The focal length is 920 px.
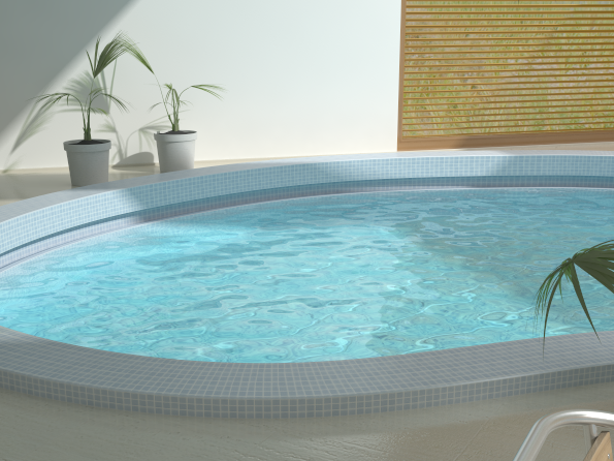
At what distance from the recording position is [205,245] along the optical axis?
6926mm

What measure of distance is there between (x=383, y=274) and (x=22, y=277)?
2.41 metres

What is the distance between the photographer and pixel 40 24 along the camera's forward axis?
8.58 metres

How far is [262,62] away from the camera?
365 inches

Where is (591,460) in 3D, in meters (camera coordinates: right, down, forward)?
(0.47, 0.38, 1.49)

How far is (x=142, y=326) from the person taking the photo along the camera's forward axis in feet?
16.6

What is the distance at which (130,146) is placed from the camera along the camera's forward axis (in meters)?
9.05

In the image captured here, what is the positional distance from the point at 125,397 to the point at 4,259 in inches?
135

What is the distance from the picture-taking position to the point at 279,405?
3.23 meters

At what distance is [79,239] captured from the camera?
23.3 feet

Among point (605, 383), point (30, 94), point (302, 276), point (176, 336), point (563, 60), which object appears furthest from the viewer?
point (563, 60)

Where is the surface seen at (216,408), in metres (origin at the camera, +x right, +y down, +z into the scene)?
(-0.33, 0.64, 3.24)

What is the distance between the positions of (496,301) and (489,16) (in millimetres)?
12167

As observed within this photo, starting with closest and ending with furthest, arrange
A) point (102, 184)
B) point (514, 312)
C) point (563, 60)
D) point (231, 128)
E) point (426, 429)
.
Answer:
1. point (426, 429)
2. point (514, 312)
3. point (102, 184)
4. point (231, 128)
5. point (563, 60)

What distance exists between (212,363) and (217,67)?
19.7 feet

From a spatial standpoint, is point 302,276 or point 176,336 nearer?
point 176,336

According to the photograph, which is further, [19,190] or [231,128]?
[231,128]

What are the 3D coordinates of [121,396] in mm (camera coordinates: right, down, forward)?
(-679, 605, 3295)

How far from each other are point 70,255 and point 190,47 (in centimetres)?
317

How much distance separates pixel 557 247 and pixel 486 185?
8.45 ft

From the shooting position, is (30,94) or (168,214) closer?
(168,214)

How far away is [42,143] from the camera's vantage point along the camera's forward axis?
28.9 ft

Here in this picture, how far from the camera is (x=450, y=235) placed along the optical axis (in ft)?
23.8
